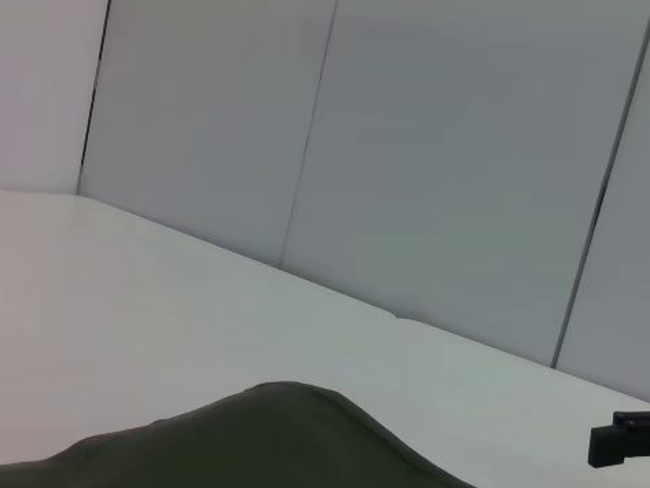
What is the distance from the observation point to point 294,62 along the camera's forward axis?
1.046 m

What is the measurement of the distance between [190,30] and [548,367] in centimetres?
64.4

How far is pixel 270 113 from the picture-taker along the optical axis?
1070 millimetres

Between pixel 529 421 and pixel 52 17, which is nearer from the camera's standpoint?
pixel 529 421

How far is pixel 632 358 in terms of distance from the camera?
2.692 feet

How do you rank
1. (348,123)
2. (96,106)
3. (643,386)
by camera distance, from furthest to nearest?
(96,106) > (348,123) > (643,386)

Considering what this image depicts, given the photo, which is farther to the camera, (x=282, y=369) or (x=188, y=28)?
(x=188, y=28)

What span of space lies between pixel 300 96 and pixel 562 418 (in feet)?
1.739

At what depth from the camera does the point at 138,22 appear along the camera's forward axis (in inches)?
46.52

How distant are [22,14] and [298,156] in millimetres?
408

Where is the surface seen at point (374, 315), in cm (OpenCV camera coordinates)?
(5.5, 8.0, 93.0)

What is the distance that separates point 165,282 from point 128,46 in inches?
18.41

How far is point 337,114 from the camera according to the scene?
101.2 cm

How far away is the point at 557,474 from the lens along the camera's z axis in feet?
1.860

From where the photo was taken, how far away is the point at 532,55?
2.860 feet

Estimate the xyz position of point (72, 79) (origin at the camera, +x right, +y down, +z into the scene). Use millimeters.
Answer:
(-351, -229, 1187)

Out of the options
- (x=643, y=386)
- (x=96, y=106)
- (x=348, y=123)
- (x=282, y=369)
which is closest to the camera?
(x=282, y=369)

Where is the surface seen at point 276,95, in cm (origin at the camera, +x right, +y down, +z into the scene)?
(-6.1, -18.7, 106.3)

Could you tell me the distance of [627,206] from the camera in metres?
0.821

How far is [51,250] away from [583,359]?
56.2 cm

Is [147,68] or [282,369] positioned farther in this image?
[147,68]

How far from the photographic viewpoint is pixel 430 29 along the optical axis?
0.938m

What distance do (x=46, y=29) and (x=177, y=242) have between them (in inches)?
13.47
